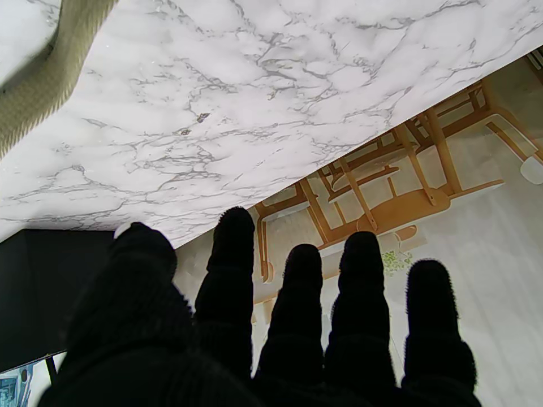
1. Please tell me the depth of point (x=301, y=223) as seen from the camera.
68.8 cm
2. Which is at less depth: point (x=405, y=192) or point (x=257, y=105)?
point (x=257, y=105)
3. What's the range from the camera to point (x=156, y=112)?
24.8 cm
4. Give an estimate of the distance between point (x=263, y=135) and point (x=408, y=43).
16.2 cm
